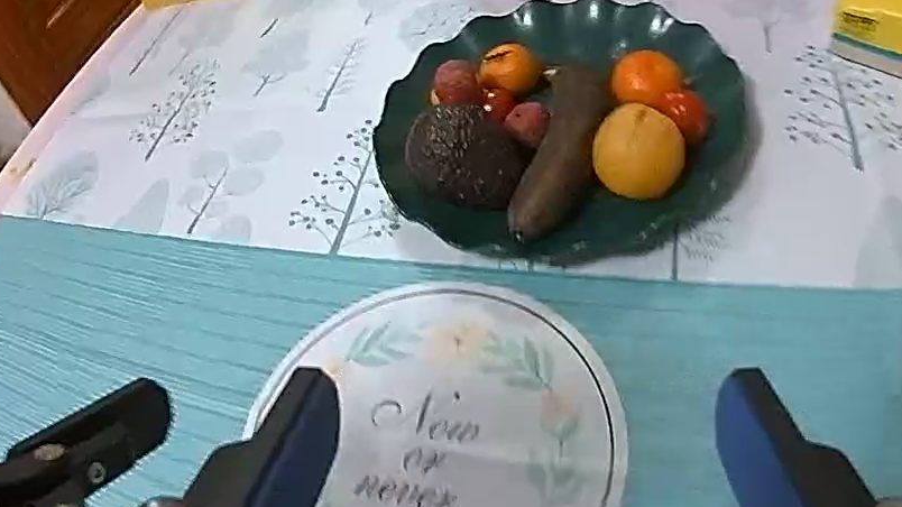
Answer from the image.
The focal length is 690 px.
Hmm, which would you say is smaller in real life, the yellow fruit located at (638, 147) or the green plate located at (595, 30)?
the yellow fruit

To get to the green plate located at (595, 30), does the yellow fruit located at (638, 147) need to travel up or down in the frame?
up

